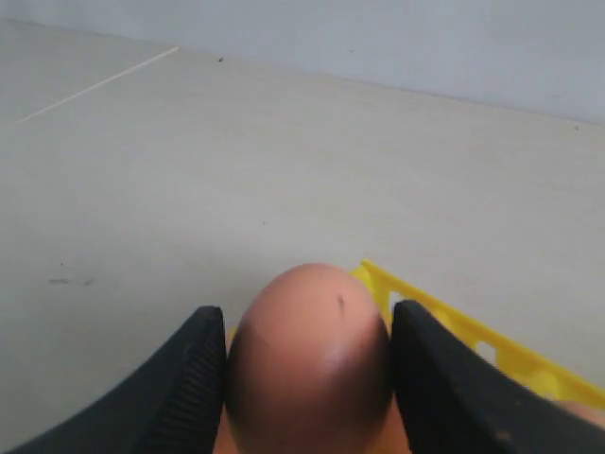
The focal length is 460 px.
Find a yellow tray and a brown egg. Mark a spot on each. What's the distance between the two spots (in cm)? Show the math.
Yellow tray: pixel (546, 378), depth: about 17.8 cm
Brown egg: pixel (307, 392), depth: about 10.0 cm
Difference across the image: about 9.5 cm
Depth difference = 17.8 - 10.0 = 7.8 cm
Straight-line distance = sqrt(difference across the image^2 + depth difference^2) = sqrt(9.5^2 + 7.8^2) = 12.3 cm
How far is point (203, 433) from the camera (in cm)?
9.7
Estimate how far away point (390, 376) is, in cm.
11.3
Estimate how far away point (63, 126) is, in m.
0.557
